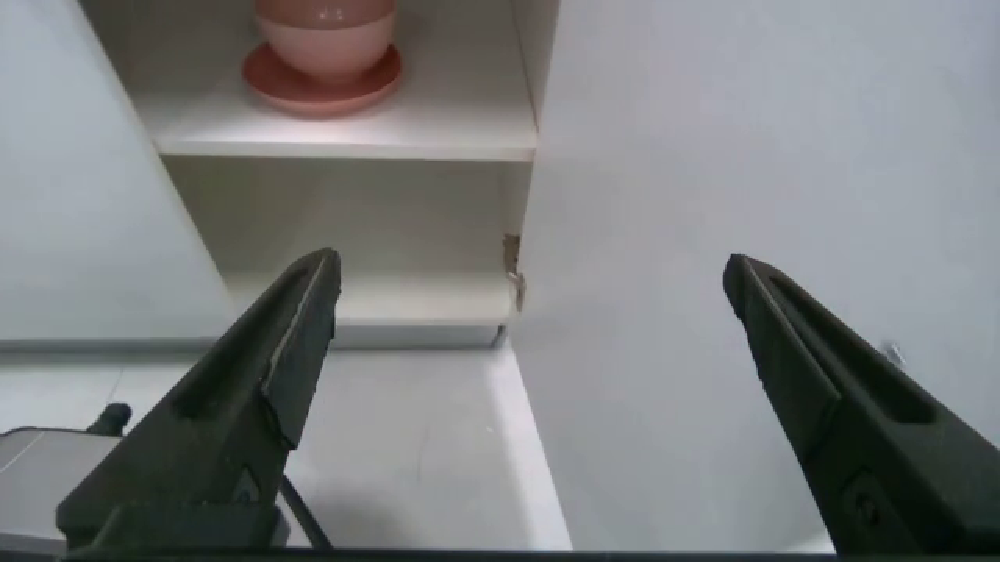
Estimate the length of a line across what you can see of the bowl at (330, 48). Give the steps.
Actual size ≈ 11.2 cm
Opposite edges: (275, 50), (387, 46)
Size in pixels = sqrt((387 - 275)^2 + (50 - 46)^2) = 112 px
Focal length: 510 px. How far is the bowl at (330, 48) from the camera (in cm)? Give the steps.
Depth = focal length * actual size / size in pixels = 510 * 11.2 / 112 = 51.0 cm
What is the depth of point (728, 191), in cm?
25.5
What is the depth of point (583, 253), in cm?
44.6
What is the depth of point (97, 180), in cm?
47.9
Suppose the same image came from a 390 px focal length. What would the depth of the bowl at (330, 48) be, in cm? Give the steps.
Depth = focal length * actual size / size in pixels = 390 * 11.2 / 112 = 39.0 cm
